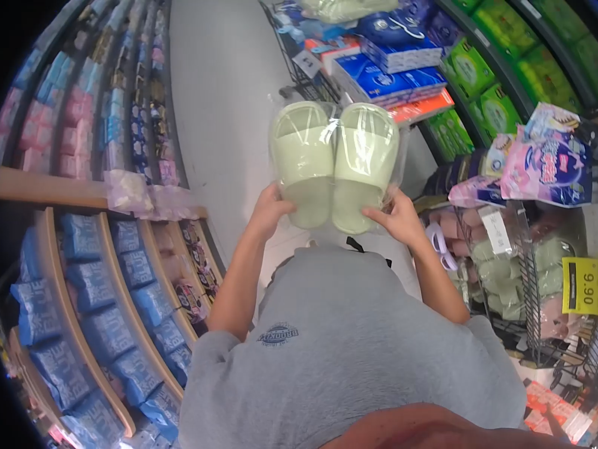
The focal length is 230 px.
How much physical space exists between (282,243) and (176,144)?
1.098 meters

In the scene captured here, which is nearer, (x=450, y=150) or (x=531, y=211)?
(x=531, y=211)

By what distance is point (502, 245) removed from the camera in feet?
1.417

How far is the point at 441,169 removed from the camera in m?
1.042

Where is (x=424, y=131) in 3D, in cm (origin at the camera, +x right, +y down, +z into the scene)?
(87.0, -68.2, 137.3)

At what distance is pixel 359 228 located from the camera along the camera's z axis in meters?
0.448

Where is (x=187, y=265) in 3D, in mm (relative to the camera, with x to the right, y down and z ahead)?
(-578, 199, 1078)

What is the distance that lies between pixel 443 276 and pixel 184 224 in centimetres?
129.7

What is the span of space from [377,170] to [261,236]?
0.754 ft

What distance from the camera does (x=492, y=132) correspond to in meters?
0.810

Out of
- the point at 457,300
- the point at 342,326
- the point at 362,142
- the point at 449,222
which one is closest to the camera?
the point at 342,326

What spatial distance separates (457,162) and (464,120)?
1.576 feet

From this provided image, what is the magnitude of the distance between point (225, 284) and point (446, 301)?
40.9 centimetres

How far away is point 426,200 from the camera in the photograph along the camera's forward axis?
0.994 meters

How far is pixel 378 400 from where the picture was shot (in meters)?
0.150

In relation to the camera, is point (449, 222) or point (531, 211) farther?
point (449, 222)

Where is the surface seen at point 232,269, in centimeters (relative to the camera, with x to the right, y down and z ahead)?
(-12.1, 7.9, 40.2)

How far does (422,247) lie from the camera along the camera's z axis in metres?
0.366

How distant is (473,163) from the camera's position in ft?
2.430

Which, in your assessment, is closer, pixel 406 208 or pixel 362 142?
pixel 362 142

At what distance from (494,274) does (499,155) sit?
1.494ft

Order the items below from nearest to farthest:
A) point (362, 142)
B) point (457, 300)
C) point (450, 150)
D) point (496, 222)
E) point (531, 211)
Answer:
point (362, 142)
point (457, 300)
point (496, 222)
point (531, 211)
point (450, 150)

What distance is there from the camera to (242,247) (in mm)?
406
